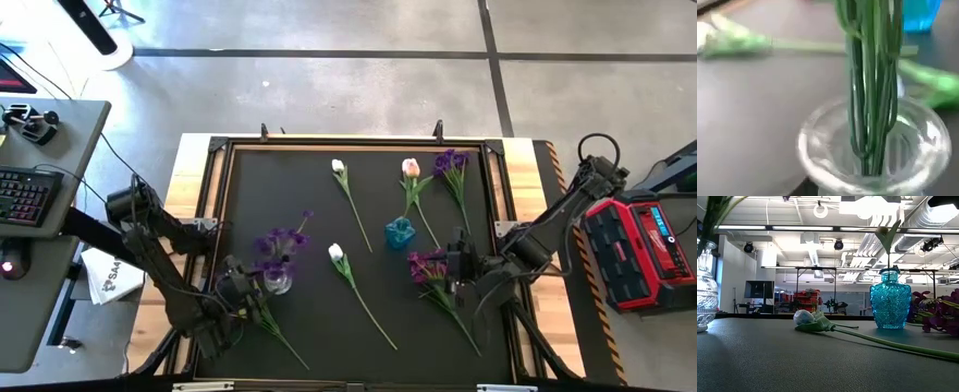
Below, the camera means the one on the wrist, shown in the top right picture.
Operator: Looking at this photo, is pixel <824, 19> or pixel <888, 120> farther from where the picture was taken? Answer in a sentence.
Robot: Pixel <824, 19> is deeper.
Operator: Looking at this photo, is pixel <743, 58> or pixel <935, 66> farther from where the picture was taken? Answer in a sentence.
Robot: Pixel <743, 58> is deeper.
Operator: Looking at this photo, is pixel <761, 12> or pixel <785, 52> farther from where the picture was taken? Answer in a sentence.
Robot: Pixel <761, 12> is deeper.
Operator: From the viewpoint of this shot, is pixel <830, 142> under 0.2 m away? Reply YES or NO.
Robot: YES
